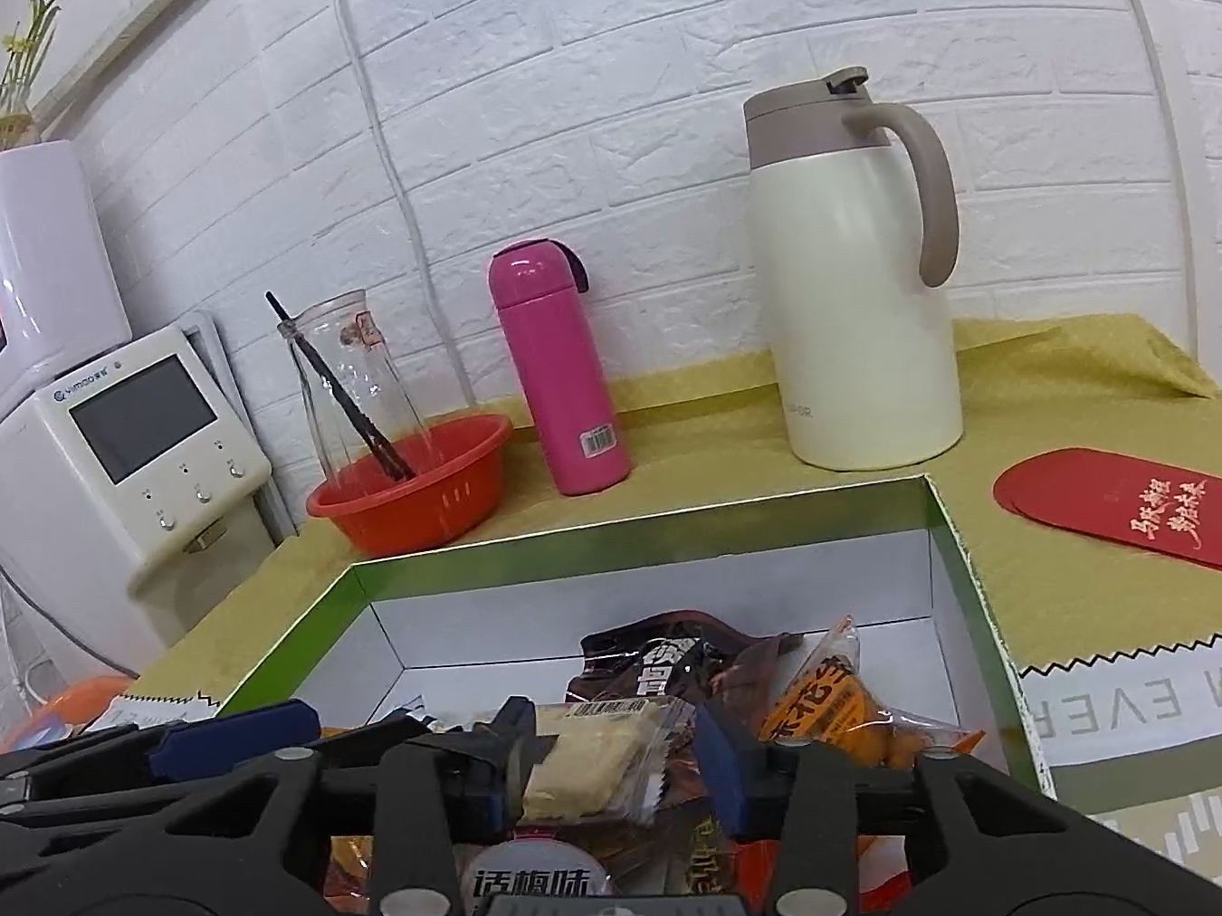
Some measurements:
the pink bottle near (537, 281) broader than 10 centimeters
no

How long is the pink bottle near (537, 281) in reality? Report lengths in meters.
It comes to about 0.197 meters.

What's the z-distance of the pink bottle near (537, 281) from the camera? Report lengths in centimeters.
Approximately 46.3 centimeters.

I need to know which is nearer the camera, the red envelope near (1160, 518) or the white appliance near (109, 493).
the red envelope

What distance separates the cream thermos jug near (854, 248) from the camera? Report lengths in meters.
0.365 meters from the camera.

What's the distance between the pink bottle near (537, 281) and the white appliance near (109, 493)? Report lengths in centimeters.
That's roughly 45.1 centimeters.

